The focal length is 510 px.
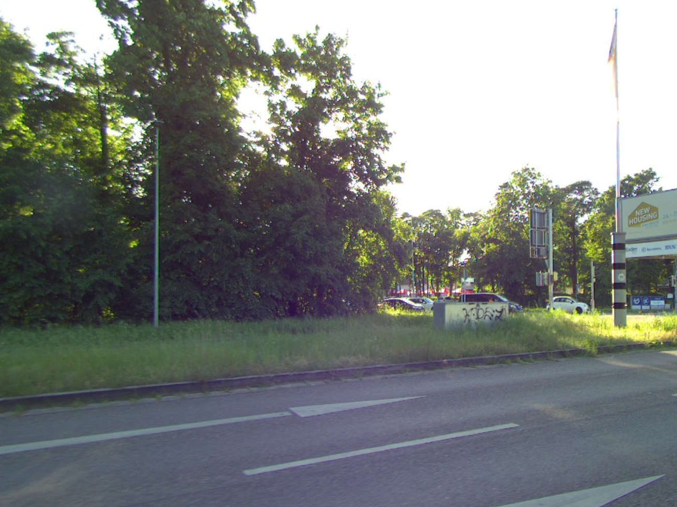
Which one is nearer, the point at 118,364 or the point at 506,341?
the point at 118,364

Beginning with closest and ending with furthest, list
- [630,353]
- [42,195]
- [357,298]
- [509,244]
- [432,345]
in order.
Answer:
[432,345] → [630,353] → [42,195] → [357,298] → [509,244]

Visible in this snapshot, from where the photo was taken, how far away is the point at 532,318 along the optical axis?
13083 mm

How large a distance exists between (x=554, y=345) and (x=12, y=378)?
976 centimetres

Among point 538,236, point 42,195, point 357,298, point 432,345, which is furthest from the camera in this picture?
point 538,236

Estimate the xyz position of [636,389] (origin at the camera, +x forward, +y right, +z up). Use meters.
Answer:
(6.83, 4.28, -1.88)

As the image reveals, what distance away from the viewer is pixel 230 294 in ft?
81.4

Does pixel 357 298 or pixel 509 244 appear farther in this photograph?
pixel 509 244

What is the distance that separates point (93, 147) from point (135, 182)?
357 inches

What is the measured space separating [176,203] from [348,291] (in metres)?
10.5

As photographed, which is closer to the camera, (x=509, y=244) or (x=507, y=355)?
(x=507, y=355)

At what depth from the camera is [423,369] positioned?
8.71m

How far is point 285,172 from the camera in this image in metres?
27.2

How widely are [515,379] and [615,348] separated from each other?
520 cm

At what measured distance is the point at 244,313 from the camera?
82.9ft

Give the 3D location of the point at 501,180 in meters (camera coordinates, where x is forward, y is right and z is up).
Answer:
(67.51, 22.17, 9.56)

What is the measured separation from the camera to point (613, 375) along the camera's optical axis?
7.93m

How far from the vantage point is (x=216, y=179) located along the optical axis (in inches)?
990

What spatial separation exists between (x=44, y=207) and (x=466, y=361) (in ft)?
72.9

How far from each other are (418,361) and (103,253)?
20.0 metres

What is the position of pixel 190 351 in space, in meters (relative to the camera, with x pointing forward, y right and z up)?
(8.60, -2.41, -1.56)

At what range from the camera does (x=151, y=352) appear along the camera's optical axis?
8.53m

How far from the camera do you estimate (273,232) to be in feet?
84.3
